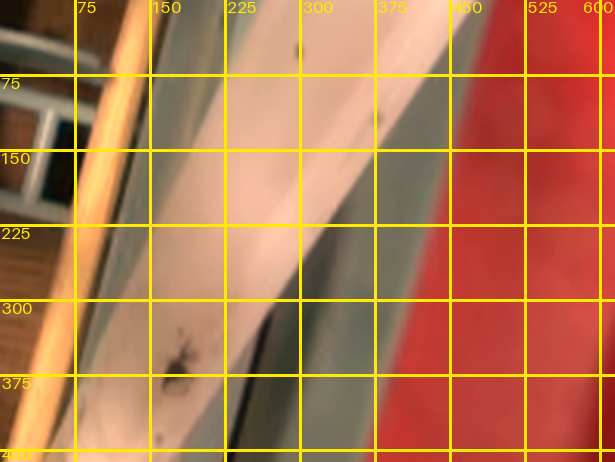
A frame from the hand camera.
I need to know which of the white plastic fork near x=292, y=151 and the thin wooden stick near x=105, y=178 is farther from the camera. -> the thin wooden stick
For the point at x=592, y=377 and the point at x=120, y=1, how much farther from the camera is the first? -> 1.6 inches
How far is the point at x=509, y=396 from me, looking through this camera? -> 8.7 inches
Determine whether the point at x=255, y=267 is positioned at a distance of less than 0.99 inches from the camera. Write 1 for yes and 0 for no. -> 0
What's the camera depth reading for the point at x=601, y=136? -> 8.8 inches
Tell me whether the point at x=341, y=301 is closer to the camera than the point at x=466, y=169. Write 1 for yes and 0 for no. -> 1
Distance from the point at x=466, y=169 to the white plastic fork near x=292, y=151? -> 6.3 inches
